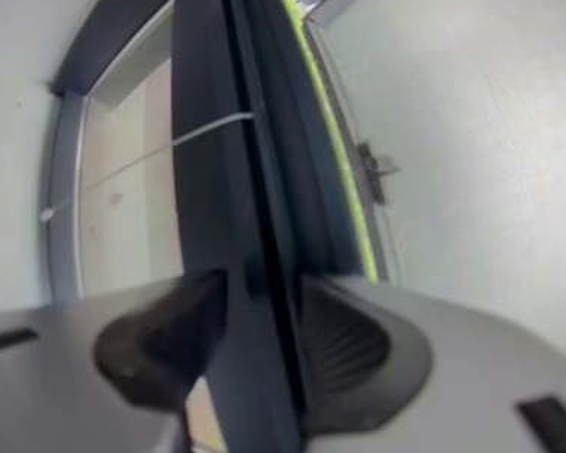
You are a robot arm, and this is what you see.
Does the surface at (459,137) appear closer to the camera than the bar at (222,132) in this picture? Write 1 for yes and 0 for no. 0
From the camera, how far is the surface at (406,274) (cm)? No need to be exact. Around 40 centimetres
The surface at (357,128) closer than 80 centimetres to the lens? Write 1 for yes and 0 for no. 1
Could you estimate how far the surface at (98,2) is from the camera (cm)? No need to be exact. Around 23 centimetres
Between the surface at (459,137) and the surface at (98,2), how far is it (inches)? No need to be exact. Around 31 inches
